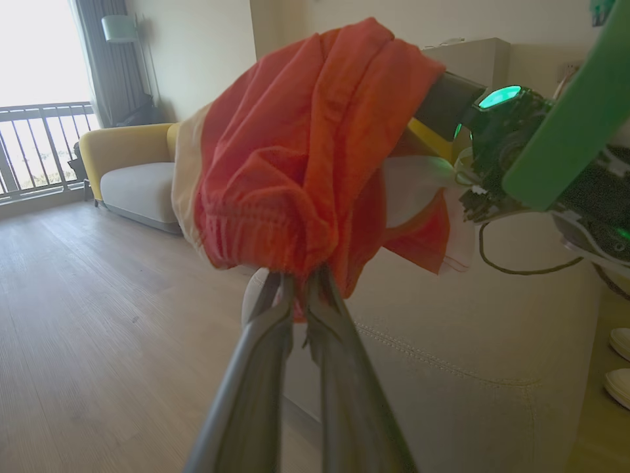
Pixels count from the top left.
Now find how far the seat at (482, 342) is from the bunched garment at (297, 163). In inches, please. 16.0
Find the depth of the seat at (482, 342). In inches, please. 16.3
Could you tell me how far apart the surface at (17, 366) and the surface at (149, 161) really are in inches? 75.3
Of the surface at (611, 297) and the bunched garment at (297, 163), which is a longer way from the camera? surface at (611, 297)
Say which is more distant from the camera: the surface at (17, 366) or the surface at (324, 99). surface at (17, 366)
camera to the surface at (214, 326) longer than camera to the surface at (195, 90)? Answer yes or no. no
